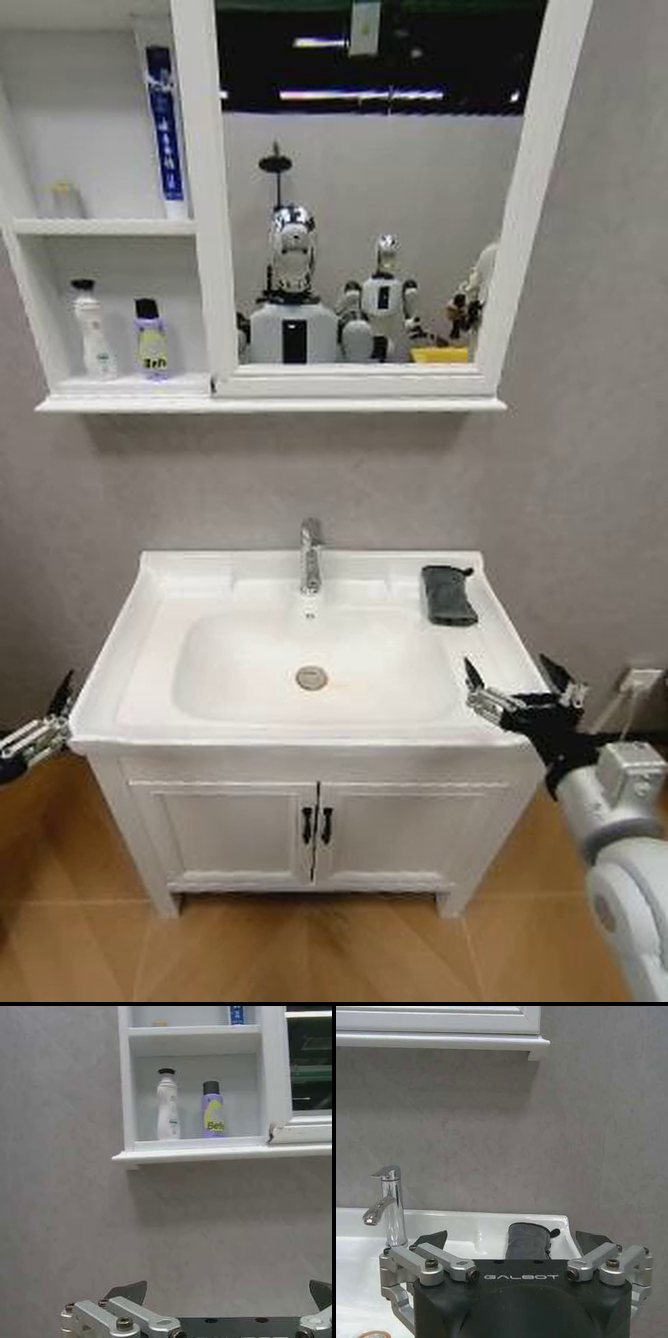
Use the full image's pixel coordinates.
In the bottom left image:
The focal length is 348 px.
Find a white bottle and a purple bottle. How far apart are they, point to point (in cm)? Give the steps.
White bottle: pixel (167, 1103), depth ~ 22.6 cm
Purple bottle: pixel (211, 1110), depth ~ 22.8 cm
Difference across the image ~ 2.9 cm
Depth difference = 22.8 - 22.6 = 0.2 cm
Straight-line distance = sqrt(difference across the image**2 + depth difference**2) = sqrt(2.9**2 + 0.2**2) = 2.9 cm
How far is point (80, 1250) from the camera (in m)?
0.244
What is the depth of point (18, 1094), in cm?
24.4
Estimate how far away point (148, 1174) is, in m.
0.245
